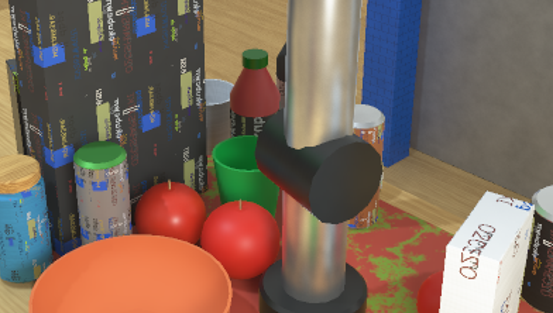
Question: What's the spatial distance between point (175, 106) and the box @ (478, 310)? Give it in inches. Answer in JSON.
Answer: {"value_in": 17.2}

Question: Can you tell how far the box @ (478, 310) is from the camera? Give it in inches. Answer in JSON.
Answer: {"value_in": 27.2}

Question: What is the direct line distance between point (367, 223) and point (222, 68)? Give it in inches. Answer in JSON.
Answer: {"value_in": 76.4}

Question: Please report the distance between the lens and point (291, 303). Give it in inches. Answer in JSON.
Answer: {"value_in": 33.7}

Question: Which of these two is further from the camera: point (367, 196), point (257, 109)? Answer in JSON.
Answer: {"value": "point (257, 109)"}

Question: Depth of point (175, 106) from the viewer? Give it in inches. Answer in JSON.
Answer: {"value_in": 39.3}

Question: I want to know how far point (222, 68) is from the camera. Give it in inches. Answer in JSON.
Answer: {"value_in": 114.4}

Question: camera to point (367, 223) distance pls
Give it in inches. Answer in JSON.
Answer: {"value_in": 40.1}

